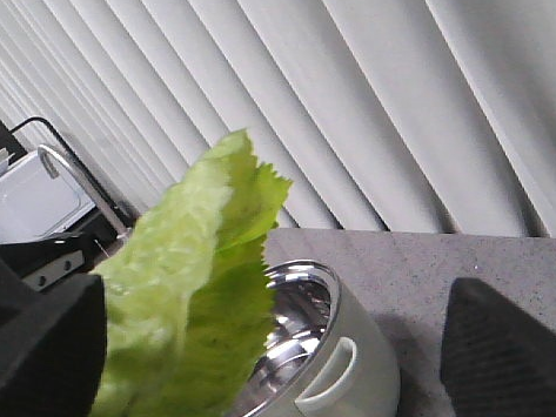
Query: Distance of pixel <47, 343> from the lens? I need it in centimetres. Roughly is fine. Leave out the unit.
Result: 9
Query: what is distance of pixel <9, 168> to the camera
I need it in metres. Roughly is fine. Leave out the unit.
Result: 1.88
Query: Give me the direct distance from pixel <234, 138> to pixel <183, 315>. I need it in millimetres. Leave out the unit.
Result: 47
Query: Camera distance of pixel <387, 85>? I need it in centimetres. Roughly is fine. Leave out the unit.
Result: 69
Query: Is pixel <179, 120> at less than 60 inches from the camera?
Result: Yep
